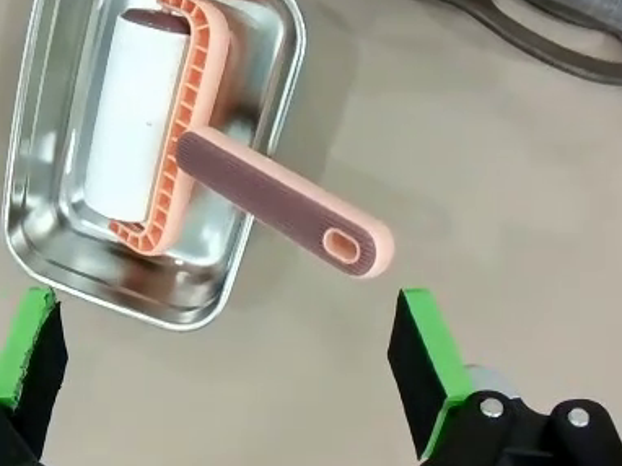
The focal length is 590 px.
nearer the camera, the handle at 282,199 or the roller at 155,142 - The handle
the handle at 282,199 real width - 2.3 centimetres
